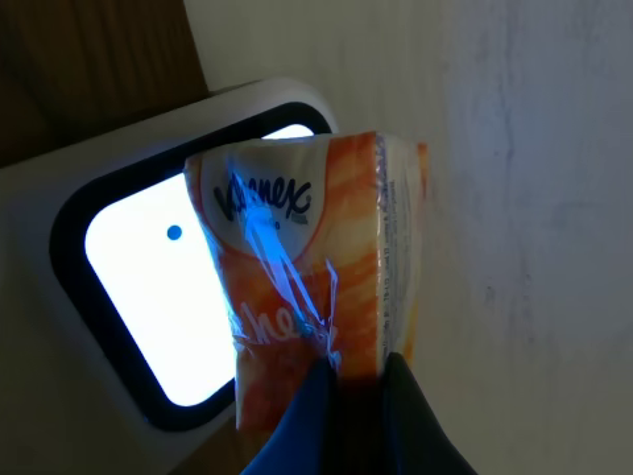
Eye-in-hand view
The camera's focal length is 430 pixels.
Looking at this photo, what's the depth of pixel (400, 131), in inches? 7.2in
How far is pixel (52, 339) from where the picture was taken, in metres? 0.095m
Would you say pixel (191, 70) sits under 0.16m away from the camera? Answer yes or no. no
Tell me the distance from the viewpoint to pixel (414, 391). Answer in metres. 0.078m
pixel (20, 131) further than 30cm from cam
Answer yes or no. no
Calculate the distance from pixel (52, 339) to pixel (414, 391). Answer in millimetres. 76mm
